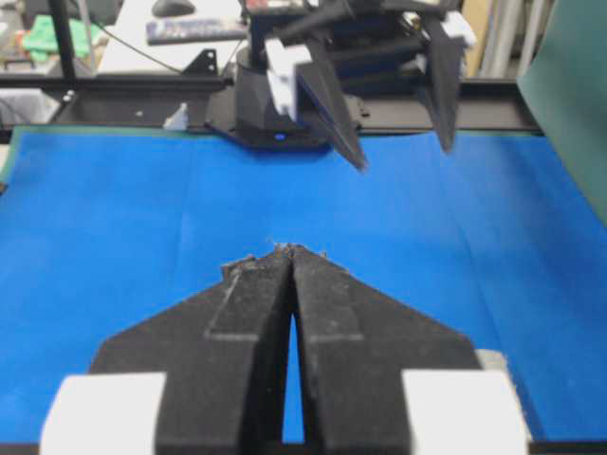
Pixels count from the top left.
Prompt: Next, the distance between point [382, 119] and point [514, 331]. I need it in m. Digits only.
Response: 0.407

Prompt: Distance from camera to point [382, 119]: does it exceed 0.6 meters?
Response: yes

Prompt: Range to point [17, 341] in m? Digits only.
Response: 0.494

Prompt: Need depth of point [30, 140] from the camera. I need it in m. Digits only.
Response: 0.759

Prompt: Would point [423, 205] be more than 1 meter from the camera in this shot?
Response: no

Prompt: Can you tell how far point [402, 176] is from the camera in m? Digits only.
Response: 0.727

